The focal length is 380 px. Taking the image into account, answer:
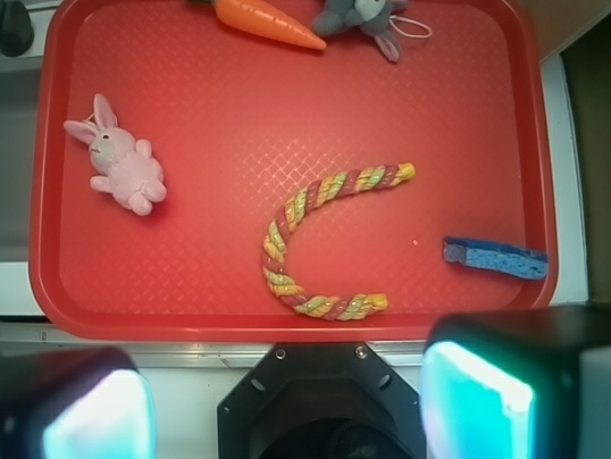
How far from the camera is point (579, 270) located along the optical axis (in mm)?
334

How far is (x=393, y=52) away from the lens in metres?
0.322

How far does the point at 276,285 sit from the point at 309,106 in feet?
0.501

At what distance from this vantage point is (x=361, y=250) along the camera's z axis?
0.307m

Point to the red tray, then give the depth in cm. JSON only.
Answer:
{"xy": [284, 96], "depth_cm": 31.8}

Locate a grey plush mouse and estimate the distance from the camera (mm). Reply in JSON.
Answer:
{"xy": [354, 3], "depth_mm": 309}

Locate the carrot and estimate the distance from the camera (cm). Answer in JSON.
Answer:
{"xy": [253, 16], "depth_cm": 30.7}

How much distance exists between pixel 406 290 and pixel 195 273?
0.560 feet

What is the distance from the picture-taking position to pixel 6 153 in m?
0.313

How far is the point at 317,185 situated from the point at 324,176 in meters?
0.013

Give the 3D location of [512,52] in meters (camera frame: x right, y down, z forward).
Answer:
(0.186, -0.158, 0.331)

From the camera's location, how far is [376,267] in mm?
307

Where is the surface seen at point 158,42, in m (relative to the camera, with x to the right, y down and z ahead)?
(-0.128, -0.164, 0.318)

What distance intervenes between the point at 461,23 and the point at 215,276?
12.28 inches

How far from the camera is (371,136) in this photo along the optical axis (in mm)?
319

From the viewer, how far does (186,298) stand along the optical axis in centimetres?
29.6

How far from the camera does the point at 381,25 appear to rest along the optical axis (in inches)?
12.27
